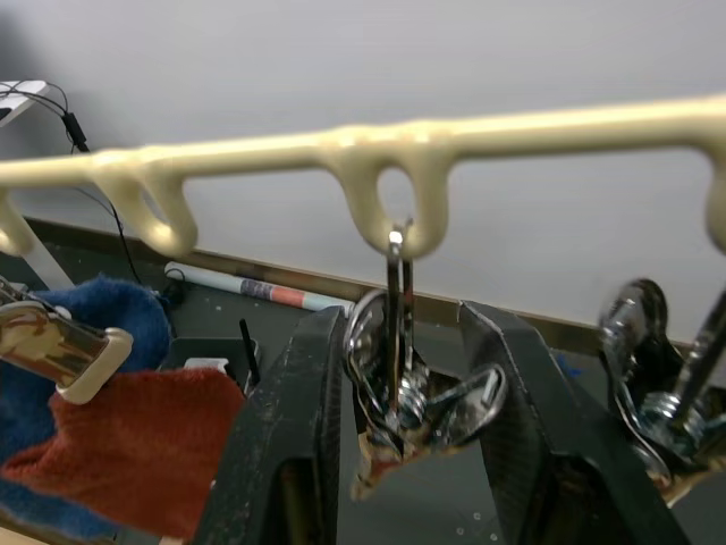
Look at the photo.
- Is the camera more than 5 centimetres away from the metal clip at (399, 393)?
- yes
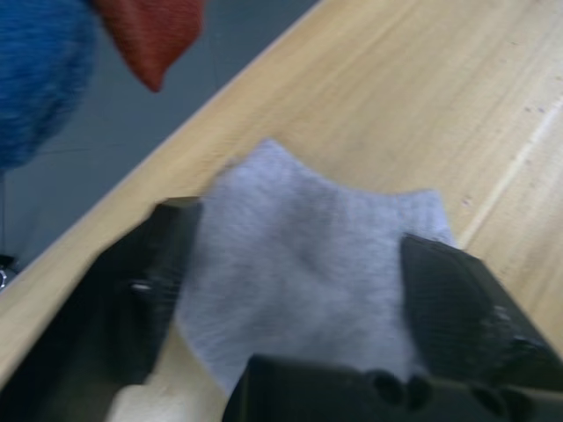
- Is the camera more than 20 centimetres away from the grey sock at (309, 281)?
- no
